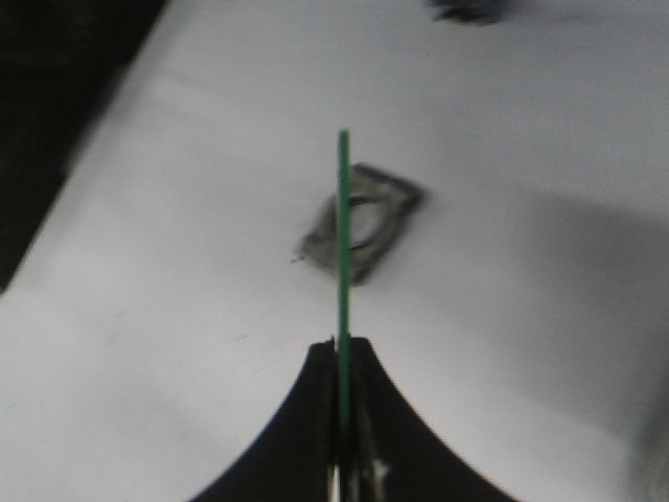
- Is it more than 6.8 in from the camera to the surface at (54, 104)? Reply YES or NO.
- YES
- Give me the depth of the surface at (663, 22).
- 22.7 cm
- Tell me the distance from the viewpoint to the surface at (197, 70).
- 34.9 cm
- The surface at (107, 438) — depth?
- 29.7 cm
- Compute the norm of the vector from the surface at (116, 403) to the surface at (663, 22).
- 33.9 cm
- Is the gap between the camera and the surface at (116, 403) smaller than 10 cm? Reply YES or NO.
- NO
